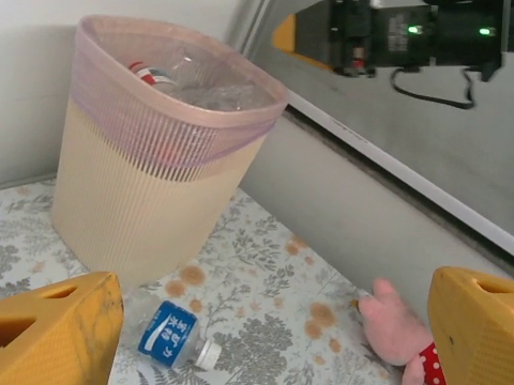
Q1. If a sheet slid horizontally across the camera's lens and covered the bottle at x=162, y=330 before the pink plush toy at x=401, y=339, which side did it come in from, left or right? Format: JSON
A1. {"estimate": "left"}

Q2. Which way should the wrist shift in the image, right or left, to go from hovering above the pink plush toy at x=401, y=339 to hovering above the bottle at x=162, y=330? Format: JSON
A2. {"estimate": "left"}

Q3. In which direction, left or right, would the bin at x=153, y=165 travel across the frame if it were taken away from the middle? Format: JSON
A3. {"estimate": "left"}

